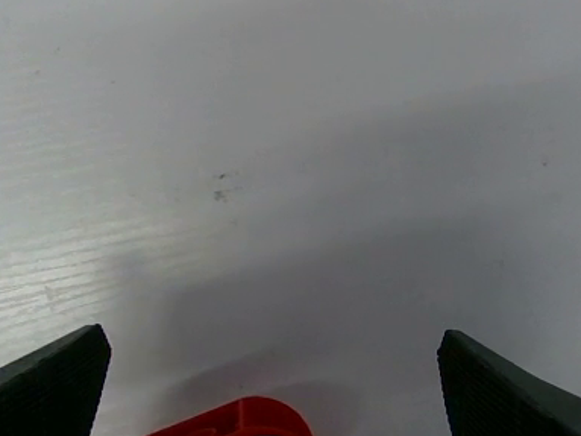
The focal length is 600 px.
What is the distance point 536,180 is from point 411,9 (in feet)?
0.217

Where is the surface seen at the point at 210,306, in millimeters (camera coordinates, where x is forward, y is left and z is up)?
(181, 25, -27)

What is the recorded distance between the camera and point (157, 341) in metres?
0.179

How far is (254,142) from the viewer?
0.602 feet

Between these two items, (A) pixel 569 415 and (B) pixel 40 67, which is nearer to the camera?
(A) pixel 569 415

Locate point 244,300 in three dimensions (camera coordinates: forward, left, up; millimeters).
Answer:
(182, 14, -25)

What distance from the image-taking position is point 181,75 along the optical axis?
0.598ft

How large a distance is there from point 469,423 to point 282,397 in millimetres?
73

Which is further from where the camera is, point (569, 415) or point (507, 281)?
point (507, 281)

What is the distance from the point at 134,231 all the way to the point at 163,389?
49 millimetres

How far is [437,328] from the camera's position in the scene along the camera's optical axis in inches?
7.34

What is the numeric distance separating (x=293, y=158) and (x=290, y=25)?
0.040 meters

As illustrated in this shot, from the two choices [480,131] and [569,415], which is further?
[480,131]

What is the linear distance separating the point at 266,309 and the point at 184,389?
0.116ft

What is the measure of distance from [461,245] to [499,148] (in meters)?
0.033

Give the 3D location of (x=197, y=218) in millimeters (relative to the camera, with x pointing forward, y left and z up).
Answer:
(181, 28, 0)

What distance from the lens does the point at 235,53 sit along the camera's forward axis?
184 millimetres

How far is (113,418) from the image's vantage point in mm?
177

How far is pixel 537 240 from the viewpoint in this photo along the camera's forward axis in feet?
0.623

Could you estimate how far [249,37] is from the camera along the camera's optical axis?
0.184m

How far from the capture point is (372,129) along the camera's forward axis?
18.7cm
